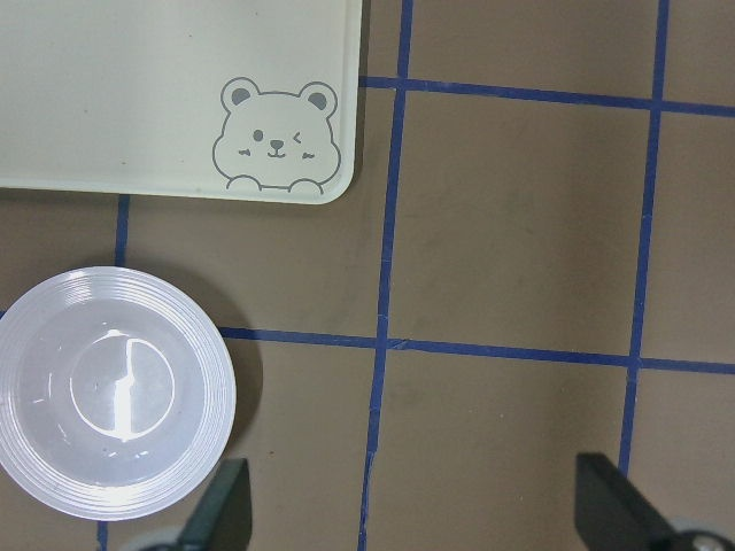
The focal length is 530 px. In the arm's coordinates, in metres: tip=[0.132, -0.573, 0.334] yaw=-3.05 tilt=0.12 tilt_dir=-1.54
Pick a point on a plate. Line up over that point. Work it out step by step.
Plate: at (118, 378)
Spot straight below the gripper: (382, 347)
Offset right in the picture ≈ -0.242 m
Offset up in the picture ≈ -0.025 m
Picture right, in the arm's axes = (cos(yaw), sin(yaw)) = (cos(-3.05), sin(-3.05)) = (-0.996, -0.091)
Picture up, in the arm's axes = (-sin(yaw), cos(yaw)) = (0.091, -0.996)
Move = offset right × picture right + offset up × picture up = -0.242 × (-0.996, -0.091) + (-0.025) × (0.091, -0.996) = (0.239, 0.047) m
Goal = tip + move = (0.132, -0.573) + (0.239, 0.047) = (0.371, -0.526) m
Distance to move = √(0.239² + 0.047²) = 0.244 m
Lined up before moving (within 0.02 m)? 0.244 ≥ 0.02, so no
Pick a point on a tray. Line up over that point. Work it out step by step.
Tray: at (221, 98)
Spot straight below the gripper: (382, 347)
Offset right in the picture ≈ -0.145 m
Offset up in the picture ≈ 0.230 m
Picture right, in the arm's axes = (cos(yaw), sin(yaw)) = (cos(-3.05), sin(-3.05)) = (-0.996, -0.091)
Picture up, in the arm's axes = (-sin(yaw), cos(yaw)) = (0.091, -0.996)
Move = offset right × picture right + offset up × picture up = -0.145 × (-0.996, -0.091) + 0.230 × (0.091, -0.996) = (0.165, -0.216) m
Goal = tip + move = (0.132, -0.573) + (0.165, -0.216) = (0.297, -0.789) m
Distance to move = √(0.165² + (-0.216)²) = 0.272 m
Lined up before moving (within 0.02 m)? 0.272 ≥ 0.02, so no
